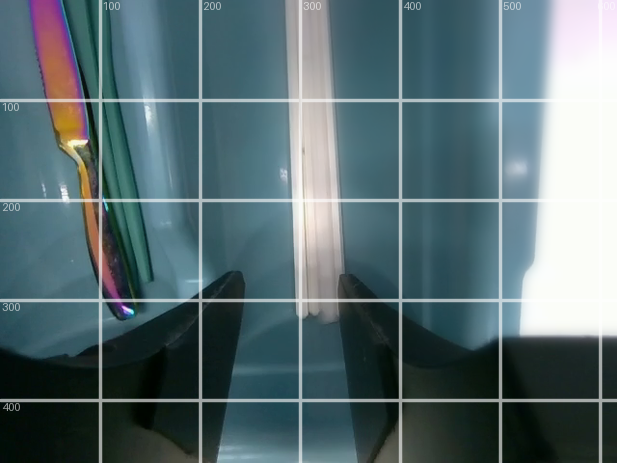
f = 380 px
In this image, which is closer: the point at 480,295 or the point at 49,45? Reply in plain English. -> the point at 480,295
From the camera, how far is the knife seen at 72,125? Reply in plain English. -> It's about 0.190m away.
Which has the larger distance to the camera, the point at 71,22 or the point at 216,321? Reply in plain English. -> The point at 71,22, I'd say.
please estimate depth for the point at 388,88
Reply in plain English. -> It's roughly 0.177m from the lens.
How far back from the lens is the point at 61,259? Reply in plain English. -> Around 0.212m.
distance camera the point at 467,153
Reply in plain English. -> That's 0.131m.
